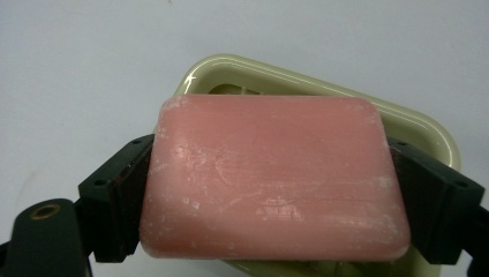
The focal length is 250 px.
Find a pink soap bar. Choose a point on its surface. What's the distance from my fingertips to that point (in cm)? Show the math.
Where the fingertips would meet: at (263, 152), depth ≈ 11.2 cm
Pink soap bar: at (272, 187), depth ≈ 6.8 cm
Forward = object depth − fingertip depth = 6.8 − 11.2 = -4.4 cm
Right of the fingertips ≈ -0.1 cm
Down from the fingertips ≈ 0.7 cm
Straight-line distance = √(forward² + right² + down²) = √((-4.4)² + (-0.1)² + 0.7²) = 4.5 cm
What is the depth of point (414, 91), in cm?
14.2
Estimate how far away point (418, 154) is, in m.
0.076
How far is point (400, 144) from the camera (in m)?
0.084
